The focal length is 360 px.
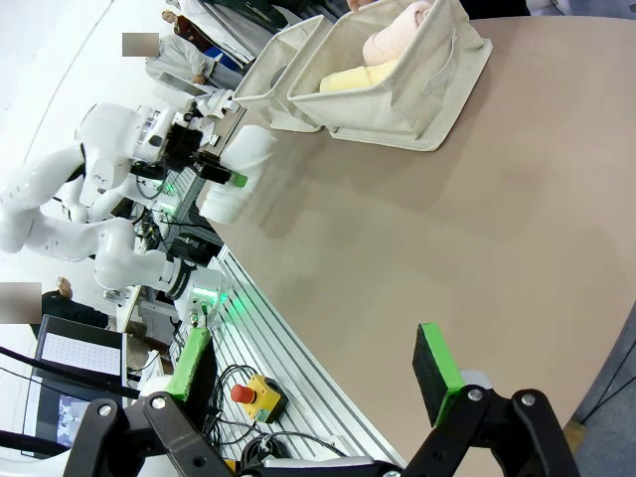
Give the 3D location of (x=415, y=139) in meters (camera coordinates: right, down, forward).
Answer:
(0.130, -0.143, 0.458)

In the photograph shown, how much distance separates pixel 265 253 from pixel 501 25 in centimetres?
58.6

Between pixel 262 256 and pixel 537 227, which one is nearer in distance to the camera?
pixel 537 227

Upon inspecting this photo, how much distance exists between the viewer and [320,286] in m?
0.528

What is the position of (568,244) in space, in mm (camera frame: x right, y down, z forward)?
(236, -1, 281)

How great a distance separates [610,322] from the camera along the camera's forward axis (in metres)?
0.227

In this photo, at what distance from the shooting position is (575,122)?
12.10 inches

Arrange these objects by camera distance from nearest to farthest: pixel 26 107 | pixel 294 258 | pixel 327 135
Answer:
pixel 294 258
pixel 327 135
pixel 26 107

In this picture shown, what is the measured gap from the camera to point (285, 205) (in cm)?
69.6

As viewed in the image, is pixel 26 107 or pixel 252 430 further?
pixel 26 107

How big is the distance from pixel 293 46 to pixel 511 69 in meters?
0.600

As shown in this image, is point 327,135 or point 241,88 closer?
point 327,135

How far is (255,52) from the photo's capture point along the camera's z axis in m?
1.967

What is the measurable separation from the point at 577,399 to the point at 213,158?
26.91 inches

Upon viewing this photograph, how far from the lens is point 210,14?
1730mm

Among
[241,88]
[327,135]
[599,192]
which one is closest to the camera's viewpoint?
[599,192]

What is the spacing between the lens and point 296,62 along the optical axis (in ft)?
2.044

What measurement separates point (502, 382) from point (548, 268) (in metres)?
0.114

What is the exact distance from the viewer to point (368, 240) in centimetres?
48.9

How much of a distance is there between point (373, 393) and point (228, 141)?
1875mm

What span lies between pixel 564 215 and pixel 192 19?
7.766 ft

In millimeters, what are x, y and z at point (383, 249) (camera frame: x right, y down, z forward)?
(83, 5, 462)

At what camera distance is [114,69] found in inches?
135.66
